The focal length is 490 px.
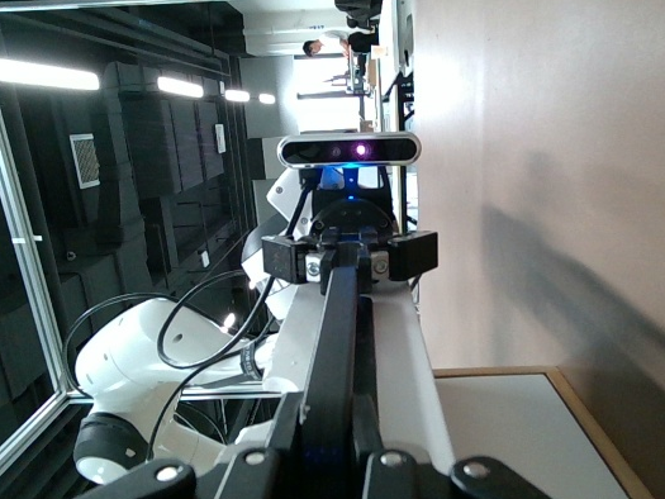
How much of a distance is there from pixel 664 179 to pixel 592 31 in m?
0.123

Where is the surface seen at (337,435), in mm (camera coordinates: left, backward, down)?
(-1, -132, 50)

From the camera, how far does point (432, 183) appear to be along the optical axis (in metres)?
1.032

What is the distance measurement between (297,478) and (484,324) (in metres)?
0.541

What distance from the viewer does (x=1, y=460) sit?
1362 millimetres

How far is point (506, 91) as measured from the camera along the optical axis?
48.7 centimetres

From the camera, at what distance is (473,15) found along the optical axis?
1.999ft

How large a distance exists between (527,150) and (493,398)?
223 mm

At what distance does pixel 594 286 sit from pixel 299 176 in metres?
0.222

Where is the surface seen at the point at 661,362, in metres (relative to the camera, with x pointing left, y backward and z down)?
(-0.166, -0.235, 0.057)

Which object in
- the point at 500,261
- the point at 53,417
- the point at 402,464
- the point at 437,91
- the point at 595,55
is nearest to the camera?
the point at 402,464

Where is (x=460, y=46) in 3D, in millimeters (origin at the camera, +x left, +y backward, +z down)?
(-186, -696, -296)

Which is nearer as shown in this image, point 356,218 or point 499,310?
point 356,218

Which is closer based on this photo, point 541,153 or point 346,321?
point 346,321

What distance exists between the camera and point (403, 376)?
20.9 centimetres

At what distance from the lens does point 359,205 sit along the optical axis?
0.356 meters

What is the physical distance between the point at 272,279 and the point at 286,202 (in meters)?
0.073

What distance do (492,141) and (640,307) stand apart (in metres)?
0.335

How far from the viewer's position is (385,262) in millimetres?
308

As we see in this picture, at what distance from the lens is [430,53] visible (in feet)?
3.271

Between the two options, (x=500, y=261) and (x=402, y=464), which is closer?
(x=402, y=464)

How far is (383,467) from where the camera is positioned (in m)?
0.113

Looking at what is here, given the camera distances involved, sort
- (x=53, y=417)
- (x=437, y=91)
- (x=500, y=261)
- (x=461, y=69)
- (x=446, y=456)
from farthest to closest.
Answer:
(x=53, y=417)
(x=437, y=91)
(x=461, y=69)
(x=500, y=261)
(x=446, y=456)
